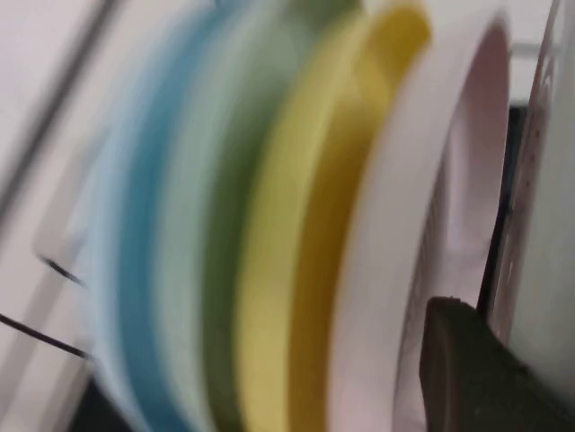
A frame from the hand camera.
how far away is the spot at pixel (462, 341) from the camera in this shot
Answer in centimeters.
9

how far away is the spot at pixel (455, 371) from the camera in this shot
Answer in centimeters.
9

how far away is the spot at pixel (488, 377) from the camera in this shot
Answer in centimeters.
8

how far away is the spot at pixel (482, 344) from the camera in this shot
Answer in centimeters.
9

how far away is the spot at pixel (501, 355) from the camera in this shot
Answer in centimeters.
9

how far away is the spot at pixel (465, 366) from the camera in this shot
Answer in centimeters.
9

